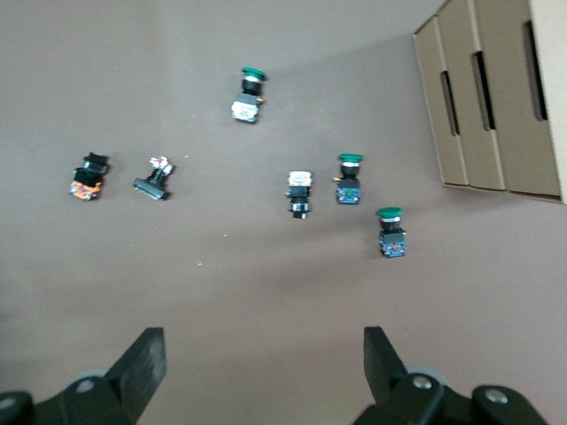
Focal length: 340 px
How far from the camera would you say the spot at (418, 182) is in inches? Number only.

22.1

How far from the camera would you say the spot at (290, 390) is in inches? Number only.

24.4

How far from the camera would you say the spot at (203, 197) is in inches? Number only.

22.5

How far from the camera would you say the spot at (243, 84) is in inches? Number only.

20.8

